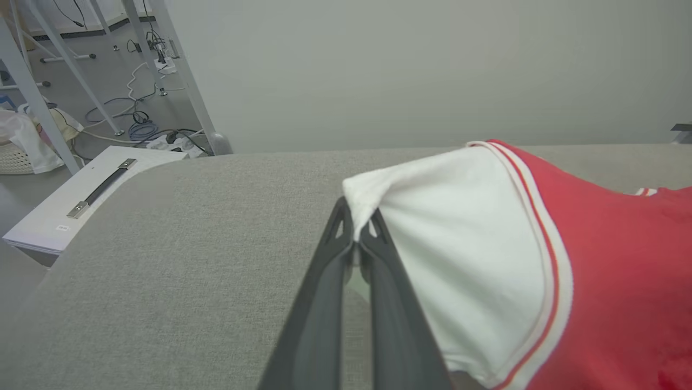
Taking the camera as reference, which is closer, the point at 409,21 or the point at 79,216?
the point at 409,21

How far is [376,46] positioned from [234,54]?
0.28m

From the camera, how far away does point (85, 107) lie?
125.9 cm

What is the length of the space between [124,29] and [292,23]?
240.7 centimetres

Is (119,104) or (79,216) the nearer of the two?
(79,216)

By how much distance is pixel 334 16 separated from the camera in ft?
1.50

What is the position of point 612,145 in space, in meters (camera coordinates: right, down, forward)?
(0.448, -0.068, 0.423)

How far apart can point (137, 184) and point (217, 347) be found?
28.8 centimetres

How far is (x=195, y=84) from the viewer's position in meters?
0.55

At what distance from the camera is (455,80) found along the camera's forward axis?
538 mm

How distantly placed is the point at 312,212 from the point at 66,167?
1.16 meters

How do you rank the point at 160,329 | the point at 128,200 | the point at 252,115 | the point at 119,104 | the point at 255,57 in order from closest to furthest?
the point at 160,329 → the point at 128,200 → the point at 255,57 → the point at 252,115 → the point at 119,104

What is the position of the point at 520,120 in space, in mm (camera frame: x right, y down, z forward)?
(406, -152, 601)

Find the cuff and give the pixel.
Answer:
[357,219]

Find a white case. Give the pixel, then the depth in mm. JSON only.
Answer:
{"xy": [81, 200], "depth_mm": 586}

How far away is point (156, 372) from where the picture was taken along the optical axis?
7.72 inches

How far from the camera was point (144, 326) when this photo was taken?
22.0 cm

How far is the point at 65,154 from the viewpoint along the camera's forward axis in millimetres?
810

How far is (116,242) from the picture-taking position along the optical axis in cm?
29.0
